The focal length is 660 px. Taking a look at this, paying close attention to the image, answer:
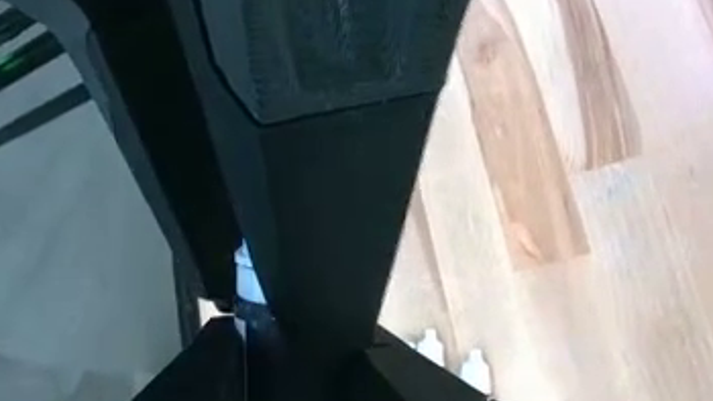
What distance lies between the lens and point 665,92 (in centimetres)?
41.5

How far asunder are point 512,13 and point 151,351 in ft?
4.204

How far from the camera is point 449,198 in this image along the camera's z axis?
0.448 m

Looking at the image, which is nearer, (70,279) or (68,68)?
(70,279)

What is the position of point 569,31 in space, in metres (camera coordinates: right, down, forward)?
(0.128, -0.104, 0.446)

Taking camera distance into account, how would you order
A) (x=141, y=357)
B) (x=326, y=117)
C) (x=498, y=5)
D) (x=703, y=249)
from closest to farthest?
(x=326, y=117), (x=703, y=249), (x=498, y=5), (x=141, y=357)

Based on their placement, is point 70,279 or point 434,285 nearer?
point 434,285

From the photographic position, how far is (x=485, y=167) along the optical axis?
1.455 feet

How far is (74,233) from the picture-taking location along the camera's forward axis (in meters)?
1.705

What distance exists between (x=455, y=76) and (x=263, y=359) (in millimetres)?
397

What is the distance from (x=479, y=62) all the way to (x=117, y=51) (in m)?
0.390

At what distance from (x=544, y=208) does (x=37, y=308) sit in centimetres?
163.2

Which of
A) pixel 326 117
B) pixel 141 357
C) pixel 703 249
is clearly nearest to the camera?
pixel 326 117

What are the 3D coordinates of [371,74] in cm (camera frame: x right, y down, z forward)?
(0.1, -1.4, 7.8)

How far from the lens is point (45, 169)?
181.8 cm

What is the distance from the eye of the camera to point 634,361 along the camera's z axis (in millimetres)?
384

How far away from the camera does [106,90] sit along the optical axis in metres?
0.099

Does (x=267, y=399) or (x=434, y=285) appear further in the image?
(x=434, y=285)

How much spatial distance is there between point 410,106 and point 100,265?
1.701m

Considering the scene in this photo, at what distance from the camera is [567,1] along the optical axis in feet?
1.482

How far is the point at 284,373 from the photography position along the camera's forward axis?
0.092 m

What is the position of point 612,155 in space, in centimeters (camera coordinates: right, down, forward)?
(14.5, -2.5, 41.7)
